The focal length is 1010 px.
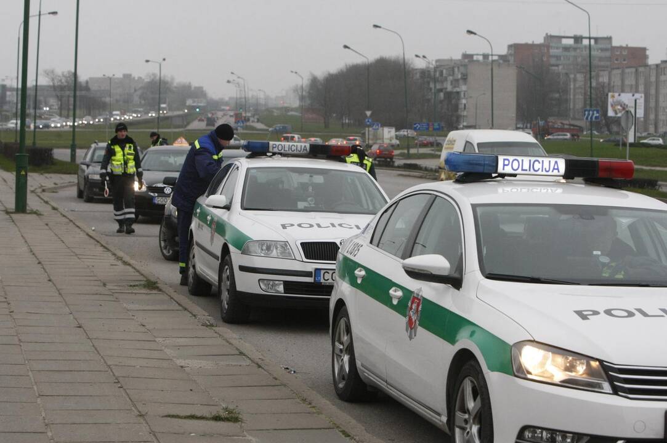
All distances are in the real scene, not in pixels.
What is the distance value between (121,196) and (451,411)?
46.6 ft

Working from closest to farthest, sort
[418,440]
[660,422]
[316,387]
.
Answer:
[660,422], [418,440], [316,387]

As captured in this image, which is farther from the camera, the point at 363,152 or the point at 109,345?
the point at 363,152

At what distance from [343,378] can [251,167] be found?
446 cm

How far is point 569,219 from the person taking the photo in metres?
5.39

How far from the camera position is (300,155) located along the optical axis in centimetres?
1172

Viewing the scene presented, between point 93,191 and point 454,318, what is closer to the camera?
point 454,318

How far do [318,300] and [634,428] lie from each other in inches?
210

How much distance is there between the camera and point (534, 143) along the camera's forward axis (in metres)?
24.7

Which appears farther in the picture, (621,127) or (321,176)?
(621,127)

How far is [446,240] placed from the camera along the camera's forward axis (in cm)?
549

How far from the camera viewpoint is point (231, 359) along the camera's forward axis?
733 cm

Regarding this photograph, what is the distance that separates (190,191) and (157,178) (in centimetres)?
851

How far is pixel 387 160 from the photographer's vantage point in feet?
212

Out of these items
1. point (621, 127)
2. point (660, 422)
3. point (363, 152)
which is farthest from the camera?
point (621, 127)

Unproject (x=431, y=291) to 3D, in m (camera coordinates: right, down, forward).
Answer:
(0.51, 0.36, 5.20)

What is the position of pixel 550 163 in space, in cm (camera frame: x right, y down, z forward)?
(130, -35, 602)

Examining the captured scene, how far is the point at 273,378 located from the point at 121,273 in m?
5.94

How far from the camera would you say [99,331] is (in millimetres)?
8109

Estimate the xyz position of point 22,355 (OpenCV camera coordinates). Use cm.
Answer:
(-214, 93, 693)

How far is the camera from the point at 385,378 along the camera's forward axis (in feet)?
19.2

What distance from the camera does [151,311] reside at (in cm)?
945

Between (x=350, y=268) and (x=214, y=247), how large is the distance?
3851 millimetres
